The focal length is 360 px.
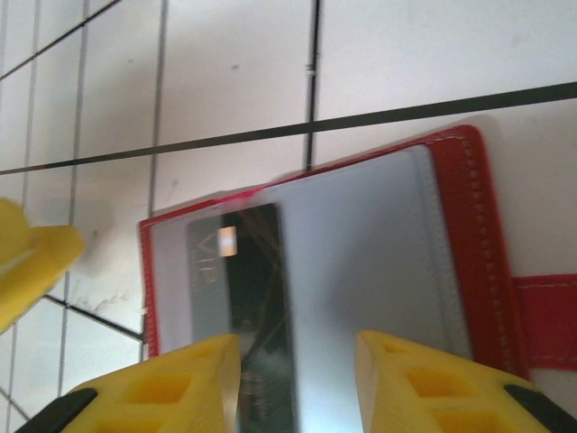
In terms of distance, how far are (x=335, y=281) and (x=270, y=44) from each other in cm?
9.7

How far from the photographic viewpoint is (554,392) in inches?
3.25

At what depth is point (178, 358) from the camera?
76mm

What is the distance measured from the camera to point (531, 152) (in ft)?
0.287

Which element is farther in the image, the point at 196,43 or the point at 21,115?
the point at 21,115

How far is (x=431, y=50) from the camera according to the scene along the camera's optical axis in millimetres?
104

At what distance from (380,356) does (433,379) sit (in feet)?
0.036

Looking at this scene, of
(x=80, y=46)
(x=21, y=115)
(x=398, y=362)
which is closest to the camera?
(x=398, y=362)

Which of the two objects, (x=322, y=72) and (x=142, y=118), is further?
(x=142, y=118)

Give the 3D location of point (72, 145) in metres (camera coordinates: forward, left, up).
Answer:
(0.254, 0.155, 0.054)

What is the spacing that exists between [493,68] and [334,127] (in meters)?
0.049

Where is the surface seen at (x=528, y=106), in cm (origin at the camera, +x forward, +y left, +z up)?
(8.8, -6.0, 2.8)

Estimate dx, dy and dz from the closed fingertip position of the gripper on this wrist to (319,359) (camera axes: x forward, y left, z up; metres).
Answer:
(0.020, -0.008, -0.010)

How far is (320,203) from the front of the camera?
0.385ft

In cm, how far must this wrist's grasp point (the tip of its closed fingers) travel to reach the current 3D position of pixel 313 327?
2.3

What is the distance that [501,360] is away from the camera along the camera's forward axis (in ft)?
0.285

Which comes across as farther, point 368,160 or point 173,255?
point 173,255

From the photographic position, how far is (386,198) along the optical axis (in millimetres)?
105

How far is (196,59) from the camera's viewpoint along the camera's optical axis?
171 mm

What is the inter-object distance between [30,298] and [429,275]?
186 mm

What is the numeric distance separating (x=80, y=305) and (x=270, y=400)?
0.568 ft

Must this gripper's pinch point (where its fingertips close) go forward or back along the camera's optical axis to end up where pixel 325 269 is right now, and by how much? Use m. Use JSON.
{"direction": "forward", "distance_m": 0.021}

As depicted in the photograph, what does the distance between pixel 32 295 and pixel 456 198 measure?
0.641ft

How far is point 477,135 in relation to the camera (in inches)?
3.70

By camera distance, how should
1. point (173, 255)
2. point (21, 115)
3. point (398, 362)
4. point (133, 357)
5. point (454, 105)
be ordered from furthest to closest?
point (21, 115)
point (133, 357)
point (173, 255)
point (454, 105)
point (398, 362)

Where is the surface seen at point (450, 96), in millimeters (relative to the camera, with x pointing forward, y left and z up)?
(100, -46, 35)

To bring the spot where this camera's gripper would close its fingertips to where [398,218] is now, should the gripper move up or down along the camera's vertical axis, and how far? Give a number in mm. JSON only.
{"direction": "up", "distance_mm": 35}
